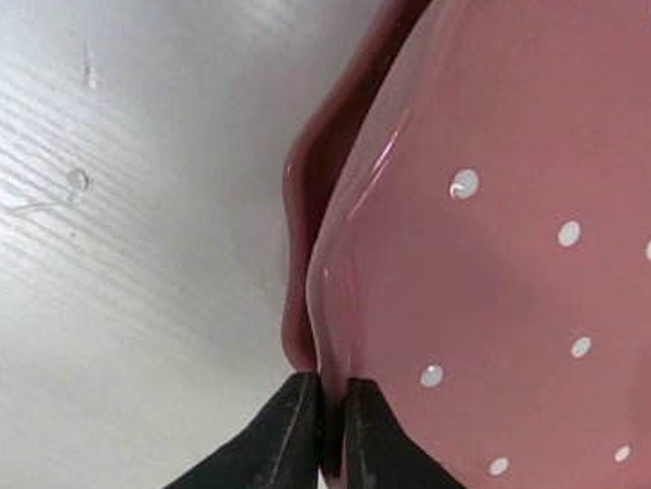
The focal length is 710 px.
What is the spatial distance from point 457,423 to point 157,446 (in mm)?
94

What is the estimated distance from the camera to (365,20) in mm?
177

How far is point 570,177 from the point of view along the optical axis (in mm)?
169

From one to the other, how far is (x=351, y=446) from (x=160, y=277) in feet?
0.35

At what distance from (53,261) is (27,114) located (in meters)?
0.04

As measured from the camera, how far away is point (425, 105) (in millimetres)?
154

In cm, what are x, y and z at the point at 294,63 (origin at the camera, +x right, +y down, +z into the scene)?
(-0.7, -4.4, 17.8)

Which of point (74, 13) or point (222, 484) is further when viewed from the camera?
point (74, 13)

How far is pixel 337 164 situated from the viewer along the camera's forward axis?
0.611ft

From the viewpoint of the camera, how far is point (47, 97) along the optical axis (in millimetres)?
172

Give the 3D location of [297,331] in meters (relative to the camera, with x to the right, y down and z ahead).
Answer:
(-0.008, 0.026, 0.205)

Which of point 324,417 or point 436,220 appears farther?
point 436,220

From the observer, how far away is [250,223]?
19.1cm

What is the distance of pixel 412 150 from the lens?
15.7 centimetres

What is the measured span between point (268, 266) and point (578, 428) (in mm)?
100

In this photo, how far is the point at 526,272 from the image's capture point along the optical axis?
0.570 feet

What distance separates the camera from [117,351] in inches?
7.85

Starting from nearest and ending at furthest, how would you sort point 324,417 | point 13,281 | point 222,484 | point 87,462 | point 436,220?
point 222,484 < point 324,417 < point 436,220 < point 13,281 < point 87,462

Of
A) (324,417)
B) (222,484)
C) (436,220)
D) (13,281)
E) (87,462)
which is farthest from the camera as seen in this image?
(87,462)

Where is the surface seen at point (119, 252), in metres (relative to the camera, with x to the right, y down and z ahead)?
(-0.054, 0.002, 0.189)

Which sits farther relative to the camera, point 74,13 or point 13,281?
point 13,281

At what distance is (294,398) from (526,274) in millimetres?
77

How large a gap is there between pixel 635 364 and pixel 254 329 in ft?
0.36
